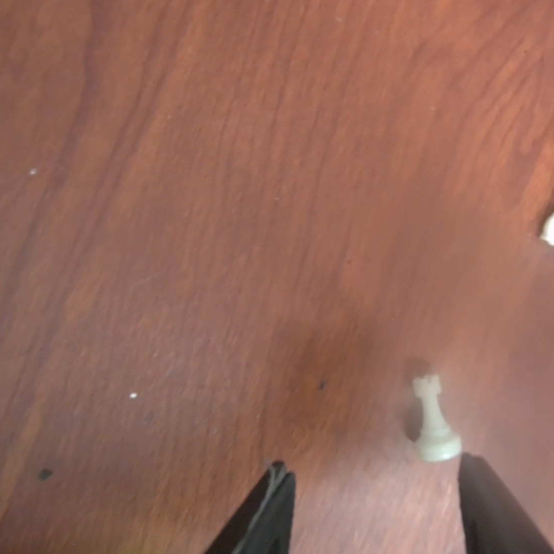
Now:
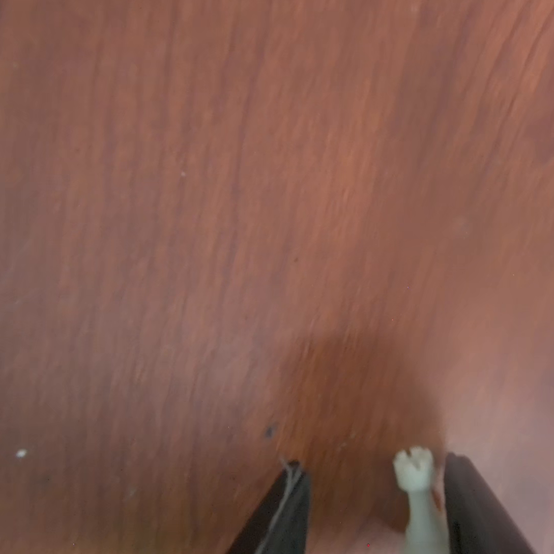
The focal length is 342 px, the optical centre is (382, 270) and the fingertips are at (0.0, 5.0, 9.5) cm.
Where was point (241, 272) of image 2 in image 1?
[311, 268]
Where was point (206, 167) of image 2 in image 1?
[293, 195]
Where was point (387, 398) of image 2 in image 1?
[406, 364]
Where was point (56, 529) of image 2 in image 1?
[152, 458]
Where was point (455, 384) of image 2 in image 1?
[452, 356]
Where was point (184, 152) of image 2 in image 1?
[279, 184]
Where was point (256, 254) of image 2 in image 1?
[322, 256]
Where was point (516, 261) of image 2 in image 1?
[493, 272]
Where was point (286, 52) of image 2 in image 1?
[351, 126]
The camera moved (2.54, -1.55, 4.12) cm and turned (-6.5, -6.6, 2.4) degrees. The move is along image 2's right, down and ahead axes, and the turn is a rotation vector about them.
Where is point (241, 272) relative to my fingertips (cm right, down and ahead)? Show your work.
Match in image 1: (311, 268)
Lens distortion: small
Without the rotation = (311, 268) rotated by (6.5, 6.6, -2.4) degrees = (350, 231)
Disparity in x = 350 - 241 = 109 px
Pixels from centre = 350 - 382 = -32 px
Depth = (focal length × move right - pixels from centre × move ahead) / disparity = (342 × 2.54 - (-32) × 4.12) / 109 = (868.68 - (-131.84)) / 109 = 1000.52 / 109 = 9.2 cm
Right of the camera = (x - centre x) × depth / focal length = (241 - 382) × 9.2 / 342 = -3.8 cm
Down from the camera = (y - centre y) × depth / focal length = (272 - 270) × 9.2 / 342 = 0.1 cm
Offset = (right, down, depth) - fingertips = (-3.8, 0.1, 9.2) - (0.0, 5.0, 9.5) = (-3.8, -4.9, -0.3) cm
Between the fingers? no
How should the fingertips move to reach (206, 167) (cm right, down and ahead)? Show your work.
Match in image 1: (293, 195)
Lens distortion: small
Without the rotation = (293, 195) rotated by (6.5, 6.6, -2.4) degrees = (328, 158)
Disparity in x = 328 - 206 = 122 px
Pixels from centre = 328 - 382 = -54 px
Depth = (focal length × move right - pixels from centre × move ahead) / disparity = (342 × 2.54 - (-54) × 4.12) / 122 = (868.68 - (-222.48)) / 122 = 1091.16 / 122 = 8.9 cm
Right of the camera ≈ -4.6 cm
Down from the camera ≈ -2.5 cm
Offset = (right, down, depth) - fingertips = (-4.6, -2.5, 8.9) - (0.0, 5.0, 9.5) = (-4.6, -7.5, -0.6) cm
Between the fingers? no
